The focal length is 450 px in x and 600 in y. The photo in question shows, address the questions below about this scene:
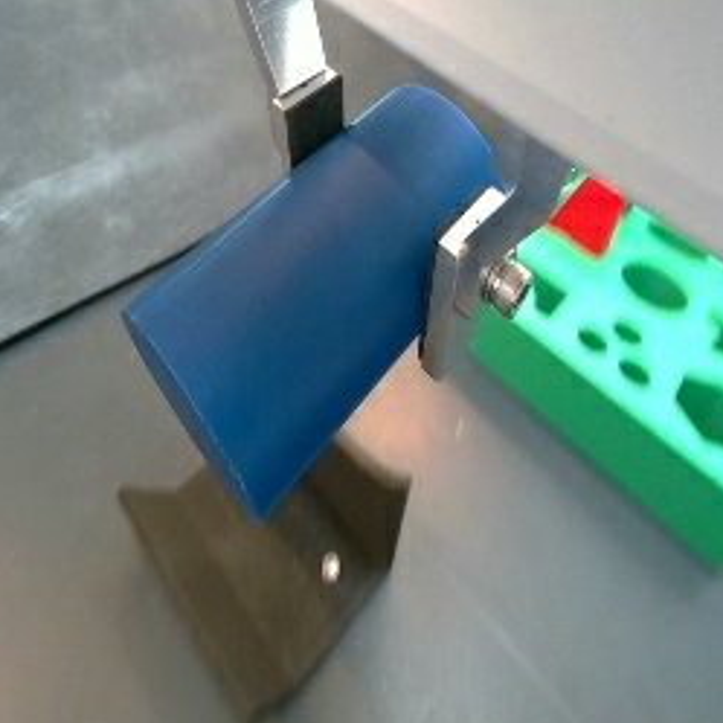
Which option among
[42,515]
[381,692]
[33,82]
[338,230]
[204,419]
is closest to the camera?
[204,419]

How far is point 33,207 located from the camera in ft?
1.155

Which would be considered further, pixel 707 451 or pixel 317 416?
pixel 707 451

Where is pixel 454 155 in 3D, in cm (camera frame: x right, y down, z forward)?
(2.9, -4.8, 14.0)

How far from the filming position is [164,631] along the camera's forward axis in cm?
24.5

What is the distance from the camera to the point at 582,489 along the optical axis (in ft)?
1.050

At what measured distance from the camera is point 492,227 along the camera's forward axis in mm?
112

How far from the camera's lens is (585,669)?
0.255 meters

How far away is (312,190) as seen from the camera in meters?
0.129

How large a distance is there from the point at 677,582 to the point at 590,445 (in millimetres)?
80

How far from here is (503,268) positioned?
11.8 cm

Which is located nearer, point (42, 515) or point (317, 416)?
point (317, 416)

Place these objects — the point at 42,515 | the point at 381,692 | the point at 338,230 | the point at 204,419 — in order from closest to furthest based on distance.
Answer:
the point at 204,419 → the point at 338,230 → the point at 381,692 → the point at 42,515

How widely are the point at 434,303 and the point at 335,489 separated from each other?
0.170 metres

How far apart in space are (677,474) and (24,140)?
50.9 centimetres

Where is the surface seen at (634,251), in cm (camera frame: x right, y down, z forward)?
(23.9, -7.3, 39.8)

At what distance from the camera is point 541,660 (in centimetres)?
25.5

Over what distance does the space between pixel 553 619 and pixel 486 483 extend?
7.5 centimetres

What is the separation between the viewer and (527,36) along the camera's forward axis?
6.4 cm

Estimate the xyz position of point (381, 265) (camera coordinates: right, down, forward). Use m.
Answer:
(0.005, -0.020, 0.124)

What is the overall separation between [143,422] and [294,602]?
15.0 cm

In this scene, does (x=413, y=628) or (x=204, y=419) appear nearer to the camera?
(x=204, y=419)

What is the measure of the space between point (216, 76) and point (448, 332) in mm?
415
